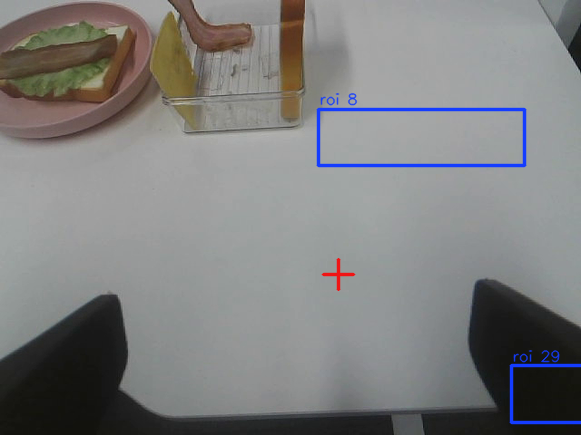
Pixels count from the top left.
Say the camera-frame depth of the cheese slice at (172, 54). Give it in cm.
43.3 cm
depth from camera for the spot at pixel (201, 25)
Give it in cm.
49.8 cm
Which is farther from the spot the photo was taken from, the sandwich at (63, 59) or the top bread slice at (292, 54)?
the sandwich
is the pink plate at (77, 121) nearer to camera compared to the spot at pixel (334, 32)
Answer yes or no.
yes
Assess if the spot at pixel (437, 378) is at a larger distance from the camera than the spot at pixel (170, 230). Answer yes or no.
no
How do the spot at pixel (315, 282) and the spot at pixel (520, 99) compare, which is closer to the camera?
the spot at pixel (315, 282)
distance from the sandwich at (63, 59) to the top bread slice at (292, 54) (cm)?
25.7 cm
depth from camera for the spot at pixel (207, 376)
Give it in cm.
31.9 cm
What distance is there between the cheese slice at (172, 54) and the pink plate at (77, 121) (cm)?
11.2 cm
